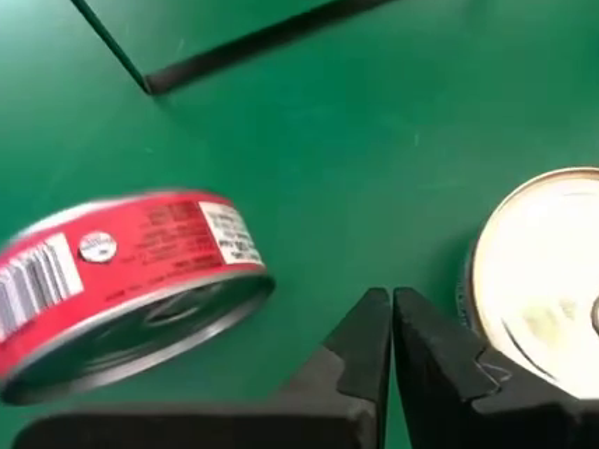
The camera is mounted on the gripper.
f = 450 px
- What distance separates point 198,255 from the camera? Roughly is fine.
- 0.13 m.
- Where along the depth axis is point 42,273, counting from the camera? Roughly is fine.
- 0.12 m.
- Figure out whether point 35,4 or point 451,413 is nearer the camera.
- Point 451,413.
